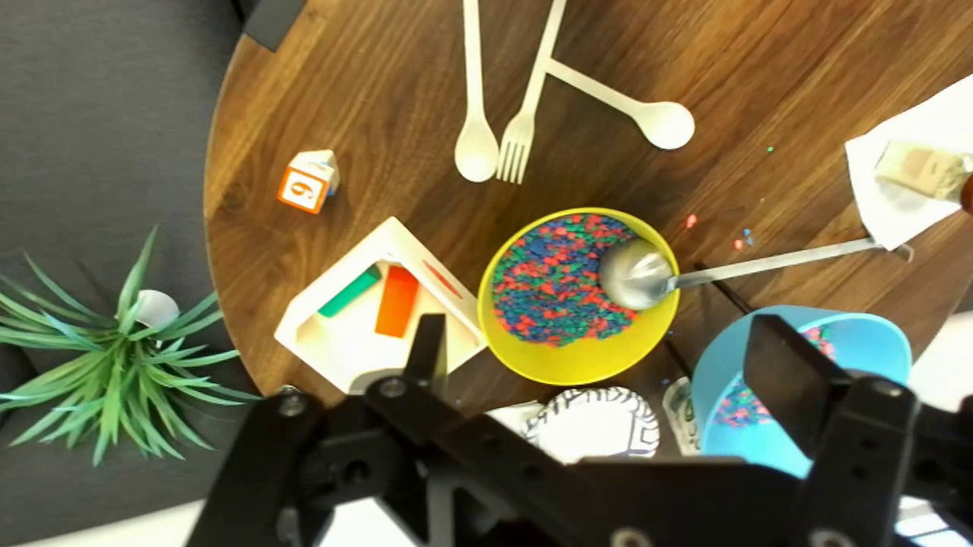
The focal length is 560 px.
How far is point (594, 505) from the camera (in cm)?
7.4
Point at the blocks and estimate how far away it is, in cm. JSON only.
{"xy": [303, 186], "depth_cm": 42.0}
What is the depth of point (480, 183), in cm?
49.2
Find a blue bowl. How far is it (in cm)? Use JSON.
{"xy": [726, 360], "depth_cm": 41.4}
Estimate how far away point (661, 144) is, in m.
0.485
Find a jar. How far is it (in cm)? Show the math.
Pixel: (920, 169)
Edge pixels: (919, 194), (929, 145)
Apparent size = sqrt((929 - 919)**2 + (194 - 145)**2) = 50 px
Actual size ~ 4.2 cm
Distance from the camera = focal length * actual size / apparent size = 560 * 4.2 / 50 = 47.0 cm
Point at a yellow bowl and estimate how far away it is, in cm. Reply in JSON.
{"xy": [566, 364], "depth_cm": 53.5}
